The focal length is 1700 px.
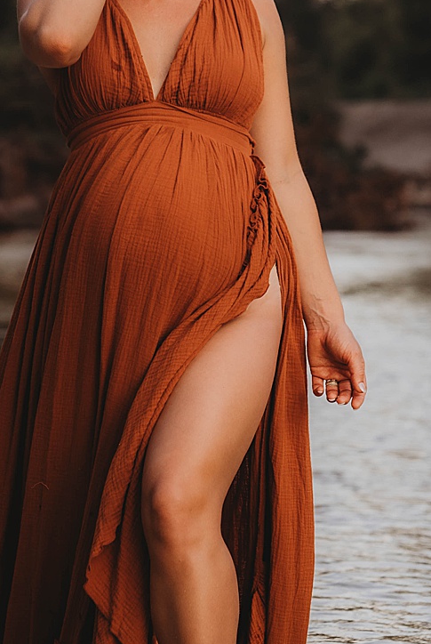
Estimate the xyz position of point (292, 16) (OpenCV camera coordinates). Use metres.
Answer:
(2.65, -10.39, 57.39)

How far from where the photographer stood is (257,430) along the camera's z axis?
3.55 metres

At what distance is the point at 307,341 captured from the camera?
3.60m

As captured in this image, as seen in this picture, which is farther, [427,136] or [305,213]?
[427,136]

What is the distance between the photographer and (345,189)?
26.5 meters

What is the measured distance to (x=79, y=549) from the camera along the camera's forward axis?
3.29m

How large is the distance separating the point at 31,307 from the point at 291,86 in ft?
96.7

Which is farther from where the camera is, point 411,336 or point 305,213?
point 411,336

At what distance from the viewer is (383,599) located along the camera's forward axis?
4794 mm

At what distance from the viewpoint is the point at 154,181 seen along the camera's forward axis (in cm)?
331

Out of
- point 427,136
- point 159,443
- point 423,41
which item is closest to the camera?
point 159,443

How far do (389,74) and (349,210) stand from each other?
102 feet

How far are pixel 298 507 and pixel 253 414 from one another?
39cm

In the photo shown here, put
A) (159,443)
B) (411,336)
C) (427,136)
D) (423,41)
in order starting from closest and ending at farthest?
1. (159,443)
2. (411,336)
3. (427,136)
4. (423,41)

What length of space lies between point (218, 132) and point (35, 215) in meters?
20.7

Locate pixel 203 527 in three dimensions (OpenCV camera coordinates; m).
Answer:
(-0.02, 0.37, 3.10)

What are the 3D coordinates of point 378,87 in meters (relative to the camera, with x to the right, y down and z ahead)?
(5.33, -7.65, 55.37)

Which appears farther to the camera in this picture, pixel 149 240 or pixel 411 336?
pixel 411 336

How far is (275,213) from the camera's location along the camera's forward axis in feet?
11.5

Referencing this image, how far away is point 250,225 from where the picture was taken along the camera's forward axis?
3408 mm

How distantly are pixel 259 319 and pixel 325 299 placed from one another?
0.27 m

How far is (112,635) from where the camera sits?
321 centimetres

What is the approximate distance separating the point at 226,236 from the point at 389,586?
6.20ft
